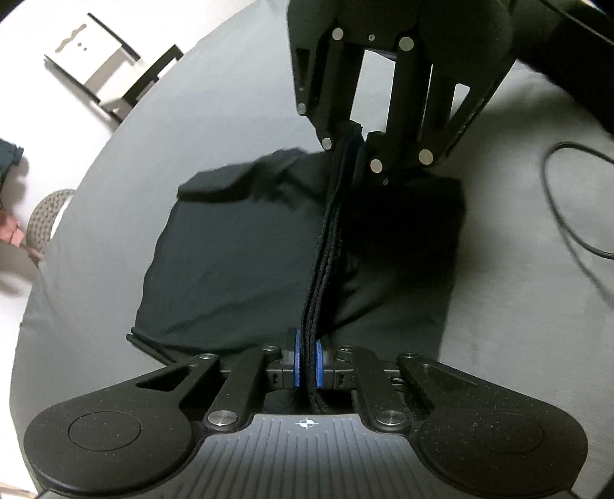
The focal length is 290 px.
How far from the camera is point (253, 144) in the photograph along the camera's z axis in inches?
12.33

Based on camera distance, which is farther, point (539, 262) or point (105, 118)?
point (105, 118)

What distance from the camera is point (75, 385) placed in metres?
0.284

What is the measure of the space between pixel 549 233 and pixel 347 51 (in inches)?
7.87

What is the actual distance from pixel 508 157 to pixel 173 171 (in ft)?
1.315

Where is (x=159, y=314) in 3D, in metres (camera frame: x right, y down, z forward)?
(-0.137, 0.046, 0.243)

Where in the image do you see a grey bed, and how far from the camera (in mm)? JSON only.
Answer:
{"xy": [114, 153], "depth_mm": 460}

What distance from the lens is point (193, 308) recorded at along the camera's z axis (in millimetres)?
224

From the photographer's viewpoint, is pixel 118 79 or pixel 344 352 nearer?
pixel 344 352

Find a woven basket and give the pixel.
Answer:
(46,218)

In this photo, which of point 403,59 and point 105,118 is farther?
point 105,118

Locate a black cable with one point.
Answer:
(554, 207)

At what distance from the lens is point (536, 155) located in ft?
0.617

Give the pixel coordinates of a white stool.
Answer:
(91, 65)

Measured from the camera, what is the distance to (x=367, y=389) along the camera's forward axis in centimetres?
7.5

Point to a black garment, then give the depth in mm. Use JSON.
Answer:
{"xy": [238, 261], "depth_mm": 228}

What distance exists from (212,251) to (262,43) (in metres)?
0.454

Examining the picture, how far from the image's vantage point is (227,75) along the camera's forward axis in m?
0.412

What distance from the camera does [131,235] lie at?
0.334 metres

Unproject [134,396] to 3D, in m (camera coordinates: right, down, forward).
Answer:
(-0.046, 0.035, 0.062)

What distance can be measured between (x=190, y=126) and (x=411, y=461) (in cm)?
47.0

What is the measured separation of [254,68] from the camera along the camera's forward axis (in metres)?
0.391
